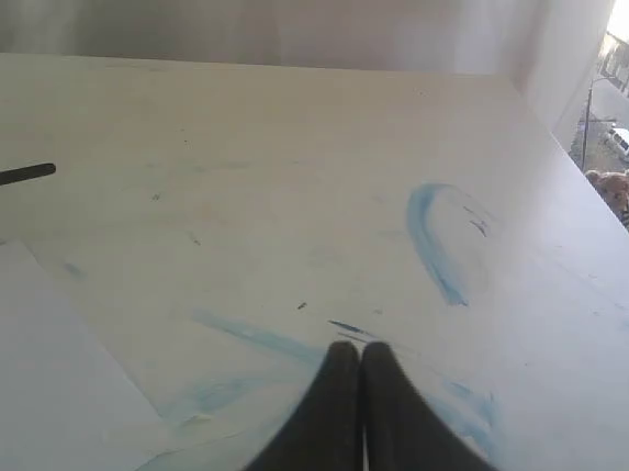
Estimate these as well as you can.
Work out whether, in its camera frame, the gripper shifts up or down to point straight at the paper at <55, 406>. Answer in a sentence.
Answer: For the jaws to point directly at the paper at <55, 406>, the camera frame direction is down.
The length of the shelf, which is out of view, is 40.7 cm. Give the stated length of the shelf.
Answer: 40.7 cm
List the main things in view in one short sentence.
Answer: A pale tabletop with blue smears and dark marks, a white sheet of paper, a thin black stick-like object and a pair of dark gripper fingers are in view.
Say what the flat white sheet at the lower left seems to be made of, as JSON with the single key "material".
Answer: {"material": "paper"}
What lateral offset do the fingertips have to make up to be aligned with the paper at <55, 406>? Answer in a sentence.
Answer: In the left-right direction, the paper at <55, 406> is displaced from the claw by 15 cm to the left.
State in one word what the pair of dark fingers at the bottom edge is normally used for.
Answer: Gripping
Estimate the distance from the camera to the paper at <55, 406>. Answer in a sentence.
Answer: Along the camera's viewing axis, the paper at <55, 406> is 27 cm out.
